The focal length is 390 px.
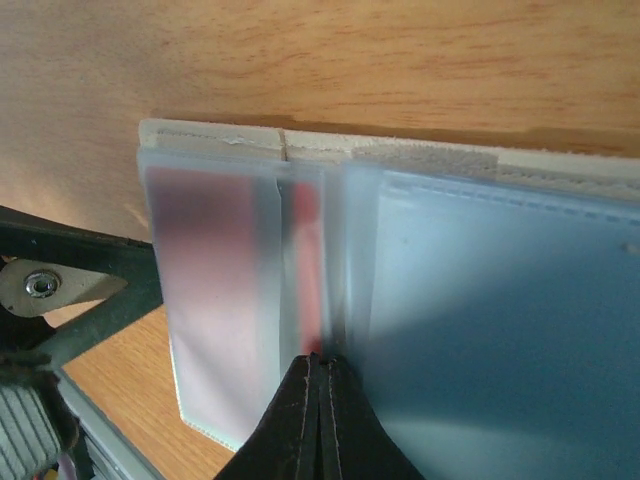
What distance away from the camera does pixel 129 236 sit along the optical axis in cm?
15.1

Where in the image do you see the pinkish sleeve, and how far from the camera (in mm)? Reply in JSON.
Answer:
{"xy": [210, 280], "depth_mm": 105}

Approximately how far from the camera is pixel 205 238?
10.1cm

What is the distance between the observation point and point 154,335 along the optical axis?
0.538 ft

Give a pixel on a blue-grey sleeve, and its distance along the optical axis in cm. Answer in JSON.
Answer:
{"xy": [490, 320], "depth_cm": 6.1}

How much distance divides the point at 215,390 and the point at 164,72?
0.312 ft

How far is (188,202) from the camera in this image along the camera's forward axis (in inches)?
3.96

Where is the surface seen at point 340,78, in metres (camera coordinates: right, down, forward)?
(0.004, -0.030, 0.073)

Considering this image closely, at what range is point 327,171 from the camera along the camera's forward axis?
0.07 m

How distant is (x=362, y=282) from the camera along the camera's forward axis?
0.07 m

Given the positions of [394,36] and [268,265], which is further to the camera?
[268,265]

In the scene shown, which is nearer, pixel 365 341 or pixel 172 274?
pixel 365 341

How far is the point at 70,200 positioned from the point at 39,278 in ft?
0.23

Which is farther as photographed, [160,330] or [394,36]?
[160,330]

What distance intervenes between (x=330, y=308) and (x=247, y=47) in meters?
0.06

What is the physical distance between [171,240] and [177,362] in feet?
0.15

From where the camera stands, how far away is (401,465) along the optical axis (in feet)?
0.17

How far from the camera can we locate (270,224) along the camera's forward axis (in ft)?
0.28

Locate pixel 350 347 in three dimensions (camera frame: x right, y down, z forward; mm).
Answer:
(7, 23, 81)
